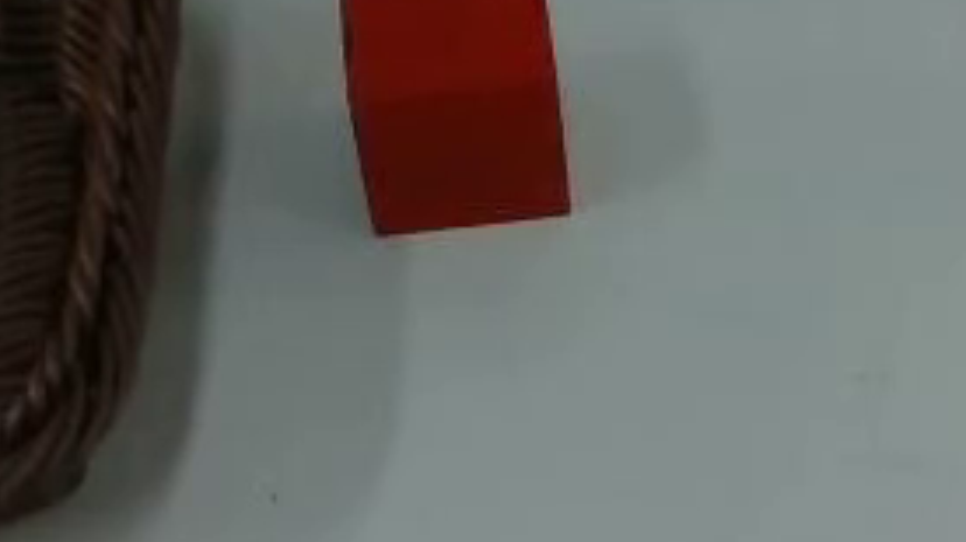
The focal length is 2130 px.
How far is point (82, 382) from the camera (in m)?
0.426
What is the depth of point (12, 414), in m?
0.418
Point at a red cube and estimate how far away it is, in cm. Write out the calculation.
Position in the image: (446, 36)
Opposite edges: (352, 101), (554, 78)
Apparent size = √((554 - 352)² + (101 - 78)²) = 203 px
Physical size ≈ 4.7 cm
Depth = focal length × physical size / apparent size = 2130 × 4.7 / 203 = 49.3 cm
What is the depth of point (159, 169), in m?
0.469
